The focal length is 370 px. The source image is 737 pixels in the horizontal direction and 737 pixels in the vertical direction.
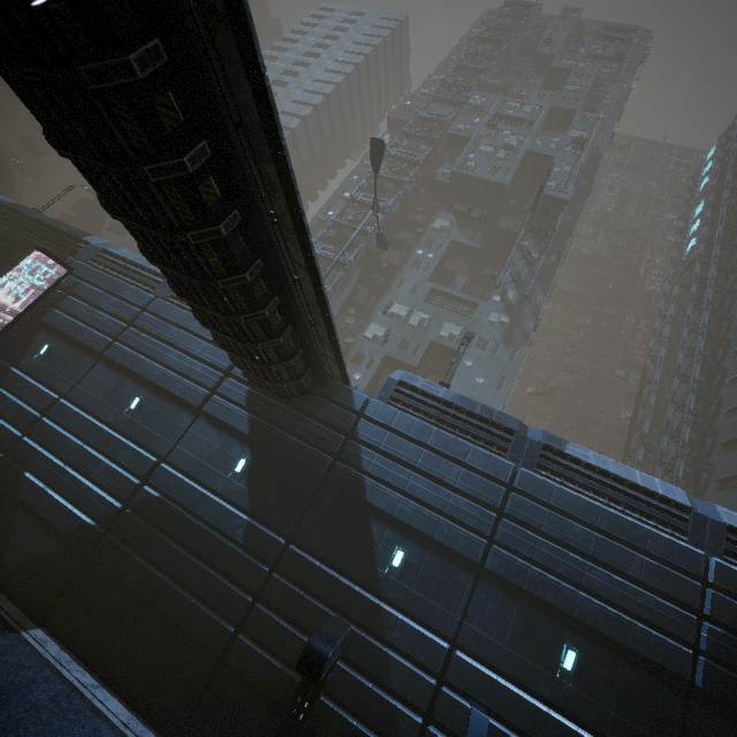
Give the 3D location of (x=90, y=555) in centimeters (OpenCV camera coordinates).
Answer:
(-983, 661, 1302)

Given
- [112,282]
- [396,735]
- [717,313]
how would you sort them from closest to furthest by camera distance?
[396,735]
[112,282]
[717,313]

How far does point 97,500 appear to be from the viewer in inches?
537

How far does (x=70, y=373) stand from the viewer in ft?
54.4

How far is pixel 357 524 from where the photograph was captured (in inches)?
503

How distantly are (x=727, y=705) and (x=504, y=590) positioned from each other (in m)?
5.96

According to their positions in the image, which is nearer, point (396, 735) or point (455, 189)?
point (396, 735)

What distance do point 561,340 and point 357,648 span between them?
59.4 metres

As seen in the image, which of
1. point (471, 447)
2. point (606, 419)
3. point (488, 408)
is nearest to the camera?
point (471, 447)

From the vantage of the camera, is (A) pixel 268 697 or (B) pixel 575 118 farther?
(B) pixel 575 118

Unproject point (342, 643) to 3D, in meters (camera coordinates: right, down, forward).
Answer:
(-0.76, 8.06, 10.81)

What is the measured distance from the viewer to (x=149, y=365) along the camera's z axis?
53.3 feet

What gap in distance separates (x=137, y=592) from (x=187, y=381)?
7.69 m

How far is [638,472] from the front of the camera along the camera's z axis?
13.6 m

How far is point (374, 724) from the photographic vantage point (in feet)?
33.4

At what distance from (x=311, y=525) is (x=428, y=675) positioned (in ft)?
18.1

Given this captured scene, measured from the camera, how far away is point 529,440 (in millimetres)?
13906

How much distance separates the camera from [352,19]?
207 feet

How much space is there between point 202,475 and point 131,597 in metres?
4.25

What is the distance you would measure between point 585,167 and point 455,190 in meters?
15.4

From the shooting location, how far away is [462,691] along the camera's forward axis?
34.1 ft

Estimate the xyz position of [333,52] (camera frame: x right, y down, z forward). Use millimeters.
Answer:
(-5534, -49807, 58062)
